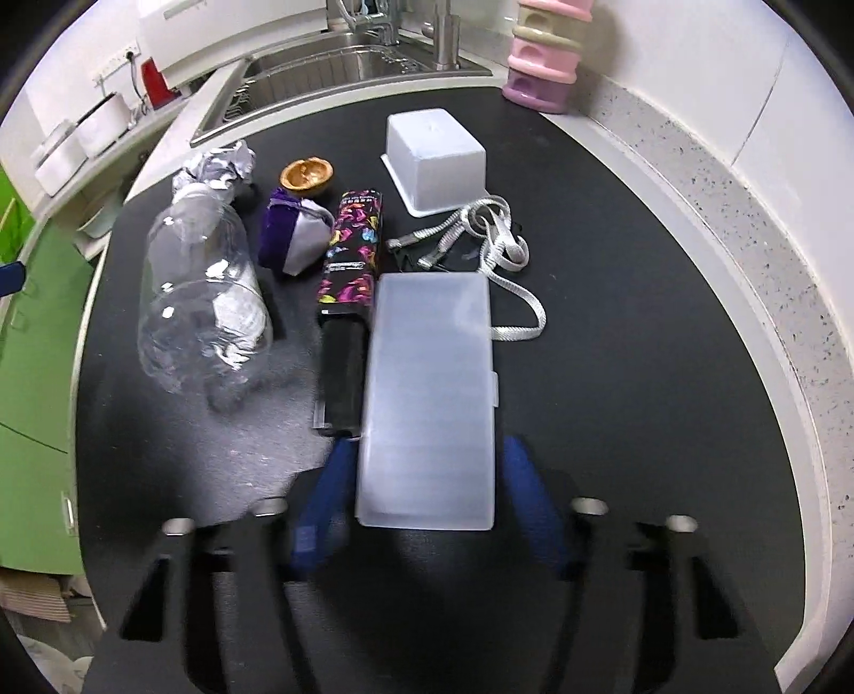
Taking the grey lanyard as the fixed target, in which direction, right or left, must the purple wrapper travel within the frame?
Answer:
right
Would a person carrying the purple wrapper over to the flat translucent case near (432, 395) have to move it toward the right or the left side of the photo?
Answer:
right
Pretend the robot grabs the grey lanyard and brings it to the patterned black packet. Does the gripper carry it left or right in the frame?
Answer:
left
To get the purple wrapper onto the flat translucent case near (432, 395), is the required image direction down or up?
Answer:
down
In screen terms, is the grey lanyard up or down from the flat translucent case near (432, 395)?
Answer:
up
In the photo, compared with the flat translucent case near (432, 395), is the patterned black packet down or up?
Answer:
up
